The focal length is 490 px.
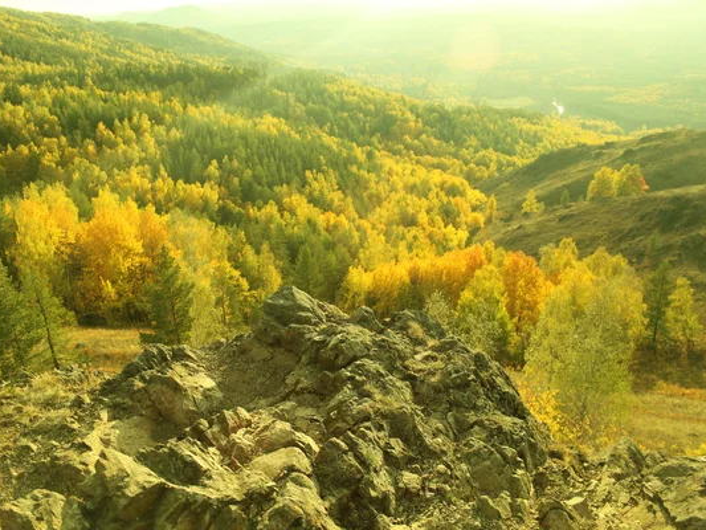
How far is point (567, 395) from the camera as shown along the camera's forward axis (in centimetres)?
3822

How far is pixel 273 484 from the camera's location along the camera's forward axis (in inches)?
537

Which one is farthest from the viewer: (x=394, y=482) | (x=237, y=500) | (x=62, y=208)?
(x=62, y=208)

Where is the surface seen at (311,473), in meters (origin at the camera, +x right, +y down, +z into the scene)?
(-1.26, 6.40, 15.02)

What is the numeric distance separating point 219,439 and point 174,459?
6.83 ft

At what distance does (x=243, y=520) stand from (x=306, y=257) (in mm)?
63935

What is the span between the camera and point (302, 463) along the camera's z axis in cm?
1502

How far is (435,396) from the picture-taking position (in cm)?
2150

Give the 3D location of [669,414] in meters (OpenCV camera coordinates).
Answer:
(34.83, 16.43, 54.75)

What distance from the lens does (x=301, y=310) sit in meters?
24.9

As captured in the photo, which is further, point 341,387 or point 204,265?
point 204,265

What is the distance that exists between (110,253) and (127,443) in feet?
189

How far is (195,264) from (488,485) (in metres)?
51.4

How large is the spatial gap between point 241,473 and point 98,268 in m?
63.4

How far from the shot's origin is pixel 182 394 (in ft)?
63.2

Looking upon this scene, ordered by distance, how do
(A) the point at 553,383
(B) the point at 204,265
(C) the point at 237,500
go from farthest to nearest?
(B) the point at 204,265 > (A) the point at 553,383 > (C) the point at 237,500

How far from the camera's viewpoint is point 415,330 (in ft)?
89.8

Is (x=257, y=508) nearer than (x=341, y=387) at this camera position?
Yes

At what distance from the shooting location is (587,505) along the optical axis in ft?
59.0

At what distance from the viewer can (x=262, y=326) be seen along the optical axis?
24178mm

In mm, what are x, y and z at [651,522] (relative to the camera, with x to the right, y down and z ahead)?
(10441, 9039, 17418)

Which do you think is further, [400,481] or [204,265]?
[204,265]

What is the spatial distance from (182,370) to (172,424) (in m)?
3.09
